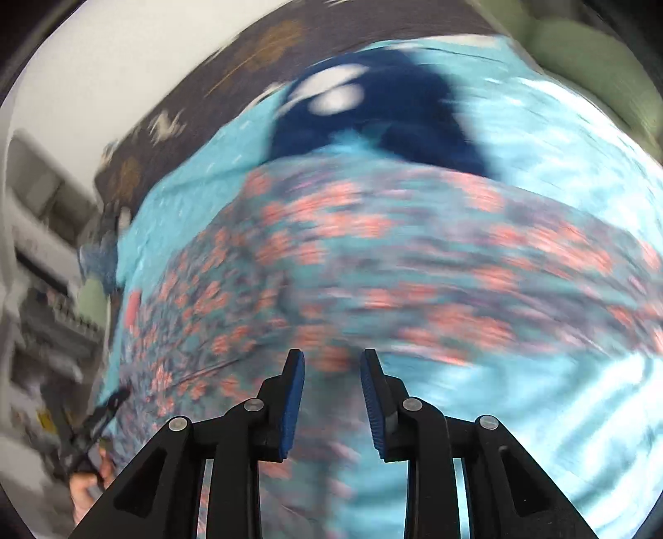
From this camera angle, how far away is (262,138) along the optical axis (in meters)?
0.541

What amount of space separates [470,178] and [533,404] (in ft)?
0.478

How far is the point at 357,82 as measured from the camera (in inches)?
6.33

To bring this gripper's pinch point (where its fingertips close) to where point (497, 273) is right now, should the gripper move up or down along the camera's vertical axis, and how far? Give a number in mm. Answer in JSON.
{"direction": "up", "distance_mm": 46}

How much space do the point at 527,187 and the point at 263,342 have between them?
0.228m

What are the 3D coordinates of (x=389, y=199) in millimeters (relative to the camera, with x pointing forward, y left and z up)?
(158, -36, 60)

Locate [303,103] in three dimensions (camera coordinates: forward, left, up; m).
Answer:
(0.183, 0.027, 0.167)

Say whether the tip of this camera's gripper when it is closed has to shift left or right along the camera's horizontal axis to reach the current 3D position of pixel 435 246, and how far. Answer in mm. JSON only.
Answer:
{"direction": "right", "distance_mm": 59}

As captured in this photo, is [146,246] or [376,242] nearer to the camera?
[376,242]

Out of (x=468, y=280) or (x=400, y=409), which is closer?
(x=400, y=409)

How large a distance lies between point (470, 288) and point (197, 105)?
1.096 metres

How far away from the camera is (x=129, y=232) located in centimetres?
84.7

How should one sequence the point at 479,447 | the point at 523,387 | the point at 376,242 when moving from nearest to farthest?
the point at 479,447 → the point at 523,387 → the point at 376,242

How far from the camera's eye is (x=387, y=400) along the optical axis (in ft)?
0.255

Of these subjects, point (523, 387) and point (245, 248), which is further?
point (245, 248)

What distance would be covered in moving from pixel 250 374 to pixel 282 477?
7.8 cm

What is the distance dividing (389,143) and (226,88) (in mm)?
896

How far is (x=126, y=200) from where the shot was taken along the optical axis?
90.1cm

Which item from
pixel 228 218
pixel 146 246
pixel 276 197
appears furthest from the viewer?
pixel 146 246

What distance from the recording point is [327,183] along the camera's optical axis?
169mm

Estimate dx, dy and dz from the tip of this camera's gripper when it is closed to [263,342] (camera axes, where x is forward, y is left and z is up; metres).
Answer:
(0.043, 0.050, 0.000)

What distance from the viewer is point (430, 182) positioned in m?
0.152

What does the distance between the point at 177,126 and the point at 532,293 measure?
1190 millimetres

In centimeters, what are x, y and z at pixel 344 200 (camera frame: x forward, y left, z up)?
(16.7, -0.7, 6.1)

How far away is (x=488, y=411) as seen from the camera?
9.5 centimetres

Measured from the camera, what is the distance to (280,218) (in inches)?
7.30

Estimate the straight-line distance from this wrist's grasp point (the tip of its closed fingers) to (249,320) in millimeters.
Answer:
91
